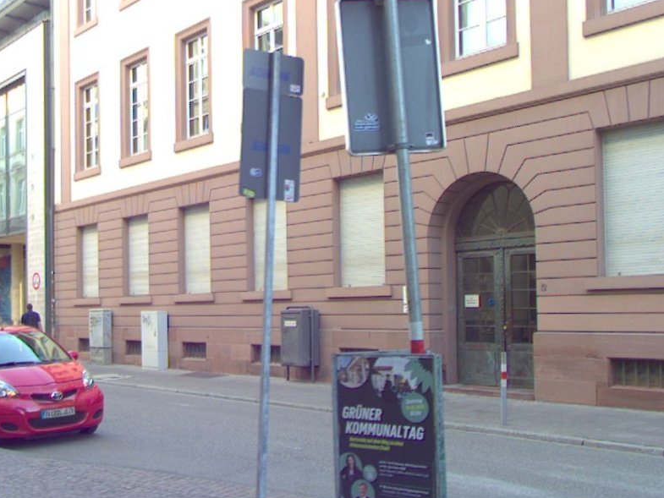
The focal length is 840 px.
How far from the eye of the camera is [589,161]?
13.9 meters

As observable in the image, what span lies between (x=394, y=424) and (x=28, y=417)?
4.98 meters

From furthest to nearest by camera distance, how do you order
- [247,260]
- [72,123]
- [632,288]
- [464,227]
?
[72,123], [247,260], [464,227], [632,288]

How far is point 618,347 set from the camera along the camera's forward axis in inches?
528

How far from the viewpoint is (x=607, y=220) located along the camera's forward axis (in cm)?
1382

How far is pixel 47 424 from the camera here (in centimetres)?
963

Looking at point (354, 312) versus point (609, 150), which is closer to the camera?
point (609, 150)

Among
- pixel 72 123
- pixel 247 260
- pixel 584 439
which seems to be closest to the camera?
pixel 584 439

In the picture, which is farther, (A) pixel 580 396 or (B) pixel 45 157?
(B) pixel 45 157

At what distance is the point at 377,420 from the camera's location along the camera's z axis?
12.2 meters

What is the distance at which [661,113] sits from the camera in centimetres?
1340

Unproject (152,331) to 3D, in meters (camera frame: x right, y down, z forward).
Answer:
(-4.64, 2.05, 21.27)

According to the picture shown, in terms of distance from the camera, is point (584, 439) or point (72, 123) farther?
point (72, 123)

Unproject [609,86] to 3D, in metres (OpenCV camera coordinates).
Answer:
(3.98, -2.30, 13.74)

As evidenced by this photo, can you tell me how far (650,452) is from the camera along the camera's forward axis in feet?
33.0

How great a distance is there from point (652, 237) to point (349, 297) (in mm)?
5696

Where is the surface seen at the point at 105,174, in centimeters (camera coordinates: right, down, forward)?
(-663, -212, 2396)

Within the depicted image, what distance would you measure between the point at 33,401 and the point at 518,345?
28.9 ft

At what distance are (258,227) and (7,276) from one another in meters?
18.1

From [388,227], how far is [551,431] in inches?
242

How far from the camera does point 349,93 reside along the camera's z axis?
4955 mm

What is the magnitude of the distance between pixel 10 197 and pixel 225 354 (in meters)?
13.7

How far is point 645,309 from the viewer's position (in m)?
13.2
